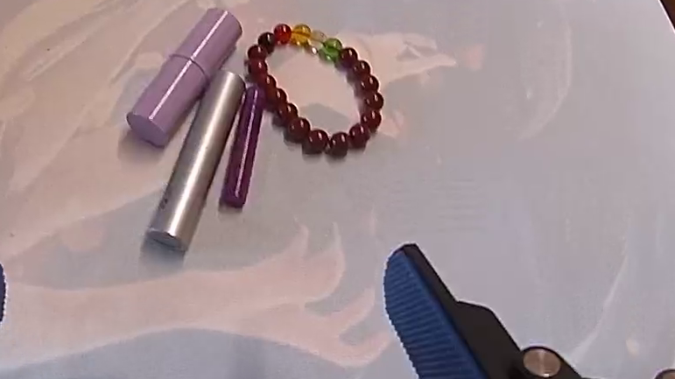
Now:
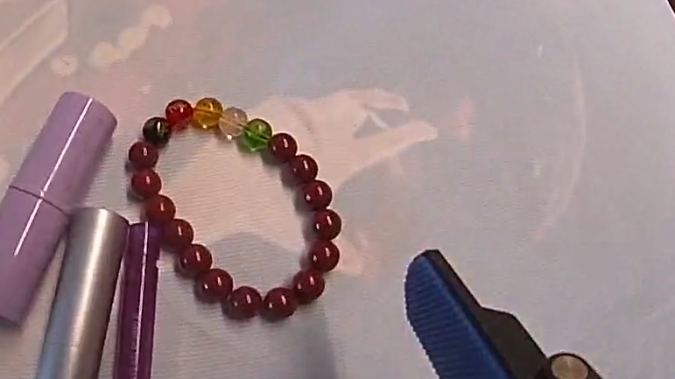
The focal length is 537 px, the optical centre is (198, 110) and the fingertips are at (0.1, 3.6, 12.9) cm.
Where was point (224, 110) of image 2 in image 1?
[312, 32]
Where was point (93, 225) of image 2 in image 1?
[223, 81]
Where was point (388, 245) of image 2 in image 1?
[415, 122]
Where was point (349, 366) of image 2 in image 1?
[384, 195]
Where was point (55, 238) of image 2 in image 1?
[195, 94]
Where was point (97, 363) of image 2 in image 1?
[215, 167]
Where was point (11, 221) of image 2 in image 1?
[167, 76]
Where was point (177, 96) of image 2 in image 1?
[282, 22]
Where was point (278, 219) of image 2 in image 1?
[343, 99]
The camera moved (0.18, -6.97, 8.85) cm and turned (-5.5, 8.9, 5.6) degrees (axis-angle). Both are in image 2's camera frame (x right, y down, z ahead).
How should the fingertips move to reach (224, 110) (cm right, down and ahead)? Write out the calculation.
Match in image 1: (312, 32)
Lens distortion: small
Corrected for the turn = (312, 32) rotated by (5.5, -8.9, -5.6) degrees = (218, -26)
Disparity in y = -26 - 110 = -136 px
Pixels from centre = -26 - 110 = -136 px
Depth = (focal length × move down - pixels from centre × move ahead) / disparity = (537 × (-6.97) - (-136) × 8.85) / (-136) = (-3742.89 - (-1203.6)) / (-136) = -2539.29 / (-136) = 18.7 cm
Right of the camera = (x - centre x) × depth / focal length = (224 - 198) × 18.7 / 537 = 0.9 cm
Down from the camera = (y - centre y) × depth / focal length = (110 - 110) × 18.7 / 537 = 0.0 cm
From the fingertips = (right, down, depth) - fingertips = (0.9, 0.0, 18.7) - (0.1, 3.6, 12.9) = (0.8, -3.6, 5.8) cm
Would closing now pinch that exact spot? no
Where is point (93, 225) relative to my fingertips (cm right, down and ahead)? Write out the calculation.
Match in image 1: (223, 81)
Lens distortion: small
Corrected for the turn = (223, 81) rotated by (5.5, -8.9, -5.6) degrees = (134, 30)
Disparity in y = 30 - 225 = -195 px
Pixels from centre = 30 - 110 = -80 px
Depth = (focal length × move down - pixels from centre × move ahead) / disparity = (537 × (-6.97) - (-80) × 8.85) / (-195) = (-3742.89 - (-708)) / (-195) = -3034.89 / (-195) = 15.6 cm
Right of the camera = (x - centre x) × depth / focal length = (93 - 198) × 15.6 / 537 = -3.1 cm
Down from the camera = (y - centre y) × depth / focal length = (225 - 110) × 15.6 / 537 = 3.3 cm
From the fingertips = (right, down, depth) - fingertips = (-3.1, 3.3, 15.6) - (0.1, 3.6, 12.9) = (-3.2, -0.3, 2.7) cm
Would closing now pinch that exact spot? no
